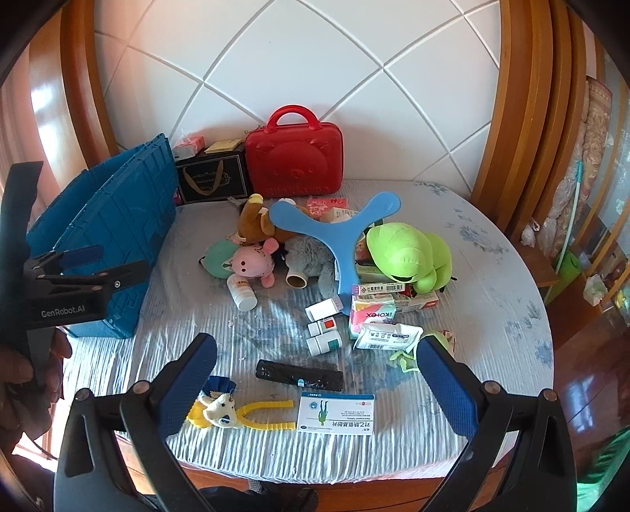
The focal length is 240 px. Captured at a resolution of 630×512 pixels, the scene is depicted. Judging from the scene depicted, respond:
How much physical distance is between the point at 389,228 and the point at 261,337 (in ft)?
1.05

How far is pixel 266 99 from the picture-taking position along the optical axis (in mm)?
653

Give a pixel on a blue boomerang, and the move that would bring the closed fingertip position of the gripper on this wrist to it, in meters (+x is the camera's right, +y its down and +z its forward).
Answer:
(343, 236), offset (0.053, -0.093, 0.328)

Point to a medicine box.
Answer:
(335, 414)

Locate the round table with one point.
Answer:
(492, 276)

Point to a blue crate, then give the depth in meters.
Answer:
(114, 221), 0.359 meters

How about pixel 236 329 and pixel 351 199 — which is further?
pixel 351 199

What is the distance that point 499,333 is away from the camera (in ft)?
1.36

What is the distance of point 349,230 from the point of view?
1.500 feet

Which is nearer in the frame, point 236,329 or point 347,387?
point 347,387

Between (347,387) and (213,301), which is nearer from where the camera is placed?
(347,387)

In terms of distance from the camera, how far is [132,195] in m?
0.42

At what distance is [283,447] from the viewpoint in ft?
1.02

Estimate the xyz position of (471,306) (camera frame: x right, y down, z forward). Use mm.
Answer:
(364, 93, 472)

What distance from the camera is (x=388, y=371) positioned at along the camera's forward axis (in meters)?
0.40

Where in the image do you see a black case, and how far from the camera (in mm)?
(299,374), 373 mm

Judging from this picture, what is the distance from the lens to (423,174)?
85.8cm

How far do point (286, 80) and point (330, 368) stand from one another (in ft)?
2.67

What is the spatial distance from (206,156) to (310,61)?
462 millimetres

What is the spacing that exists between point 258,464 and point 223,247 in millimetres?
451

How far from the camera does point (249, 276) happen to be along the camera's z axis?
1.544 ft

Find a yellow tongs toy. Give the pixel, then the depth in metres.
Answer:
[236, 414], 0.338 metres

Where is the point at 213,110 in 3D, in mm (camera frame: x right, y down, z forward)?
(-354, -543, 661)
